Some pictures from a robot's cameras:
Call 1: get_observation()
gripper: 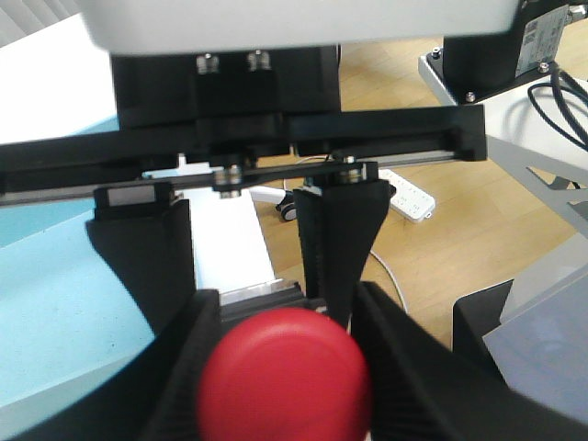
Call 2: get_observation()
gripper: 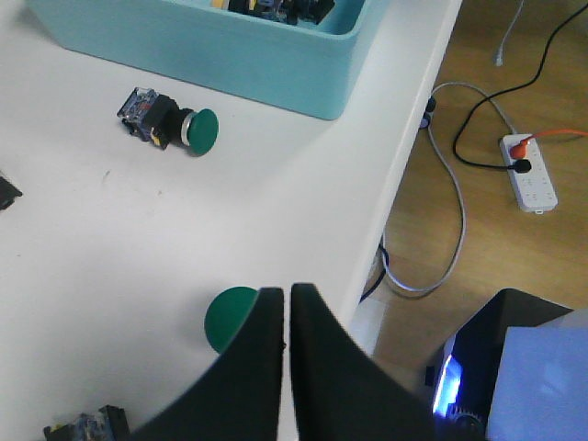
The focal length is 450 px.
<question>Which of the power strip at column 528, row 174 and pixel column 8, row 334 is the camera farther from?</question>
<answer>the power strip at column 528, row 174</answer>
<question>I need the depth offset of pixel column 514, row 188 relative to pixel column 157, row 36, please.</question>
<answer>0.794 m</answer>
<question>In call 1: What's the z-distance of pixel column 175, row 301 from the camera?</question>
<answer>0.139 m</answer>
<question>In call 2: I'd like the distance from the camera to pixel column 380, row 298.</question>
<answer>1.091 m</answer>
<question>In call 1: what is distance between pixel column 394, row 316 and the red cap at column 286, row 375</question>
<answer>0.026 m</answer>
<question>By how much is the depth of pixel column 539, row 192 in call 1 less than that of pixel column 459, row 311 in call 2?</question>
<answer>0.630 m</answer>
